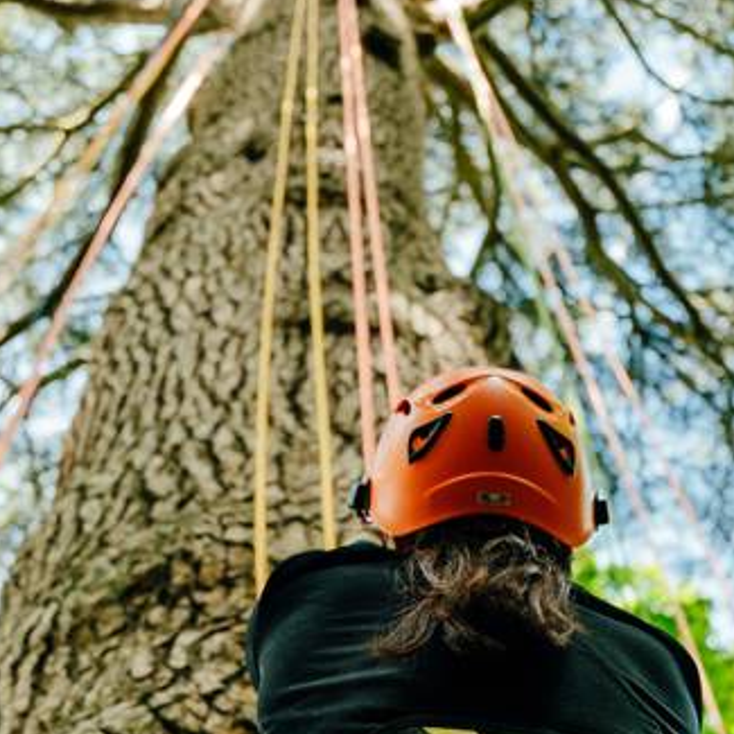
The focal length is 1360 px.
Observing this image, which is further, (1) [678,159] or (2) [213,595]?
(1) [678,159]

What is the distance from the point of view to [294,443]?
109 inches

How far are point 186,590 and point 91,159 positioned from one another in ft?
6.42

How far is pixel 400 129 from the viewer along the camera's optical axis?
4.14m

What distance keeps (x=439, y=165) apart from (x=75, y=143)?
6.51 ft

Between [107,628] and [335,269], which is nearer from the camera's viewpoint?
[107,628]

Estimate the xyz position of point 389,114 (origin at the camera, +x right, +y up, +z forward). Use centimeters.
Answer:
(7, 78, 417)

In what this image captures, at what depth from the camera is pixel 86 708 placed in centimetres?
220

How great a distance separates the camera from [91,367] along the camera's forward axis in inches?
133

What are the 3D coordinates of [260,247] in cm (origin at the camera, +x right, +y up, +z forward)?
(-27, 30, 345)

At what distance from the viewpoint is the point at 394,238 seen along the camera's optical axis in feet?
11.8

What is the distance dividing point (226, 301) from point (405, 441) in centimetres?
144

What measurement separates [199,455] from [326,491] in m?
0.35

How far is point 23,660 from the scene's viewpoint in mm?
2411

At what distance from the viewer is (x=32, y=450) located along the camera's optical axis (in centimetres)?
654

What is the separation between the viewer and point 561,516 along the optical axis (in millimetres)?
1846

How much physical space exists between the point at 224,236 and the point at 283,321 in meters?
0.48

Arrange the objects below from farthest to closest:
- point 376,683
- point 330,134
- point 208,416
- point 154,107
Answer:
point 154,107, point 330,134, point 208,416, point 376,683

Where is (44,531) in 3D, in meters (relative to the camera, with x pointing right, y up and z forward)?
(-0.64, -0.33, 2.76)

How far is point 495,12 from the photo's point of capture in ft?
16.3

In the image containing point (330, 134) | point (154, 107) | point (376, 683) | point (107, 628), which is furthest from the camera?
point (154, 107)

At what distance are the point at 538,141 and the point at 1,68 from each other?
2.65 meters

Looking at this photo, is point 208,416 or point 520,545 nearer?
point 520,545
